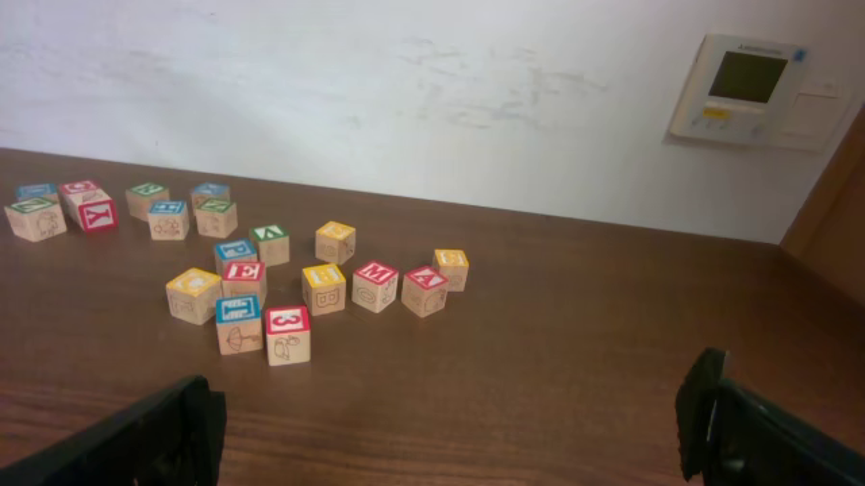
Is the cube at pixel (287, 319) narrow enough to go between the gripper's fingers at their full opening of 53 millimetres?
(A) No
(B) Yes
B
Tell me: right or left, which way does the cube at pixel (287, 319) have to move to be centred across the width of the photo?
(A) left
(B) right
B
